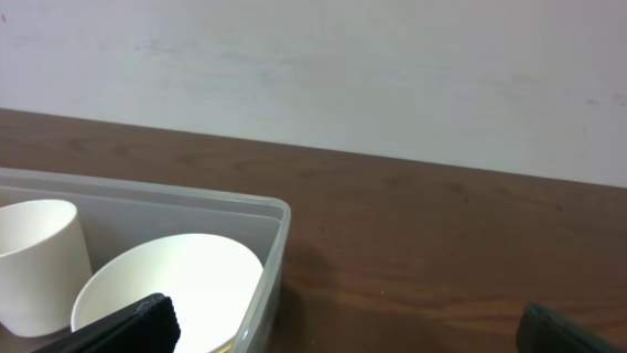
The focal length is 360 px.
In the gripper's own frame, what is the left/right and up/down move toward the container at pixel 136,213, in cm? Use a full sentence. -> The sideways and vertical offset from the gripper's axis to the container at pixel 136,213 is 17.3 centimetres left and 6.4 centimetres down.
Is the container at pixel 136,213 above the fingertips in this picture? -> Yep.
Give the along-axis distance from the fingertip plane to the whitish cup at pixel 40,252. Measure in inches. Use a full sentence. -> The forward offset of the whitish cup at pixel 40,252 from the gripper's fingertips along the approach axis is 4.9 inches.
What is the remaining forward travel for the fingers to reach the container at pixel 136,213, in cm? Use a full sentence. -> The forward offset of the container at pixel 136,213 from the gripper's fingertips along the approach axis is 19.1 centimetres.
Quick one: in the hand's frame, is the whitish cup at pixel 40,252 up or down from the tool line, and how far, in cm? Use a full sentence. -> The up/down move of the end effector in its own frame that lines it up with the whitish cup at pixel 40,252 is 5.9 centimetres down.
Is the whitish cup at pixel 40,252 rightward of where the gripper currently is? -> Nope.
